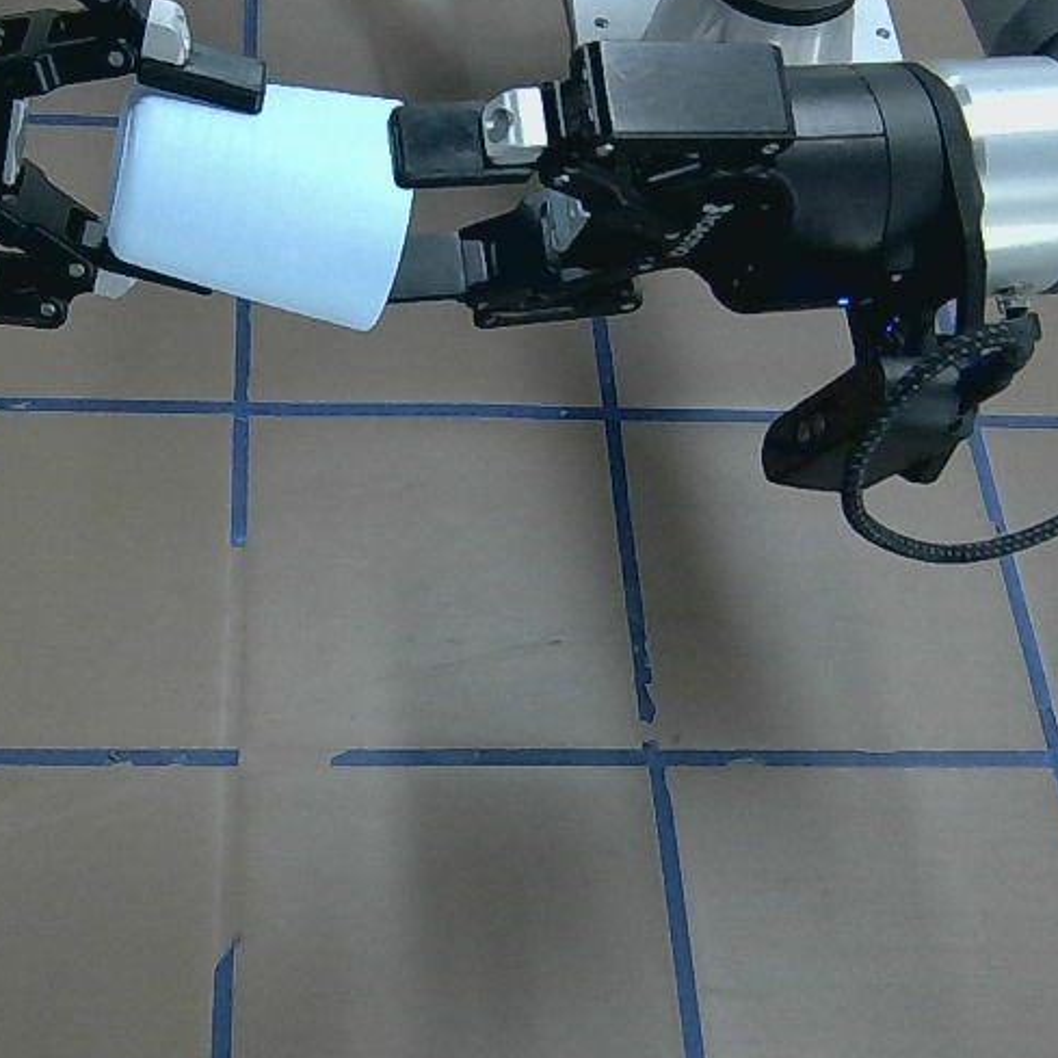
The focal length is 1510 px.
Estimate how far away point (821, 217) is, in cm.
43.8
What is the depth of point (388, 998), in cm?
79.2
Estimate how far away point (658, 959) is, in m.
0.807
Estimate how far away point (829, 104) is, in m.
0.438
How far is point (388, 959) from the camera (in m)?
0.800
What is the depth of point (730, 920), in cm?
81.8
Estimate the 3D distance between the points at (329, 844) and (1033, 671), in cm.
43.4
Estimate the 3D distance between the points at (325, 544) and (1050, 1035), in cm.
48.2
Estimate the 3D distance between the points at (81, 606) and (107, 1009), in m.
0.238
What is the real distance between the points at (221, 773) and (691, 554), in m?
0.321
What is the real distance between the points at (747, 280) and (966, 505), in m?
0.574
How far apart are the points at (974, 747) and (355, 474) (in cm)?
40.0
